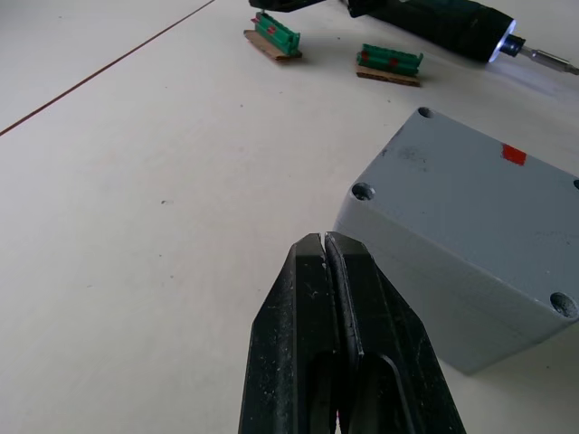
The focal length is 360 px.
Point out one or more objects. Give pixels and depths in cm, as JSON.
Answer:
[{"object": "electric screwdriver", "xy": [449, 24], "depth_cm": 30.1}, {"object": "lid", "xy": [488, 195], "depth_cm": 12.7}]

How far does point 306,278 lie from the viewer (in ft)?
0.235

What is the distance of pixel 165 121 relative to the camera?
0.689 feet

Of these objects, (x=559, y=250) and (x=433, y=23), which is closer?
(x=559, y=250)

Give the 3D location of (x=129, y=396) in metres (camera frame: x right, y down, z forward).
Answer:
(-0.055, 0.062, 0.120)

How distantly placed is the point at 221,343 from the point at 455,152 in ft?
0.388

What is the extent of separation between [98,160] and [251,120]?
3.54 inches

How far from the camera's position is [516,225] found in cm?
12.0

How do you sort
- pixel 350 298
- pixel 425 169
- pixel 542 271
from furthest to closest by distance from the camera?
pixel 425 169, pixel 542 271, pixel 350 298

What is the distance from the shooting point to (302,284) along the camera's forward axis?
7.0 centimetres

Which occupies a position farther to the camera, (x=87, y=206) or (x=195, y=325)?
(x=87, y=206)

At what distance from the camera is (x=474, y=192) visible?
0.127 meters

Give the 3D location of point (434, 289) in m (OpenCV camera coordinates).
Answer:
(0.049, 0.025, 0.121)

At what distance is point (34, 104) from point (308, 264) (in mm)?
211

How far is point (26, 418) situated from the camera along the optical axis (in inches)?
4.38

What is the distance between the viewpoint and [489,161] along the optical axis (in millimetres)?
140

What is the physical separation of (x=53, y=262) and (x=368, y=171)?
13.2cm

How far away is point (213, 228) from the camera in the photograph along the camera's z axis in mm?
168
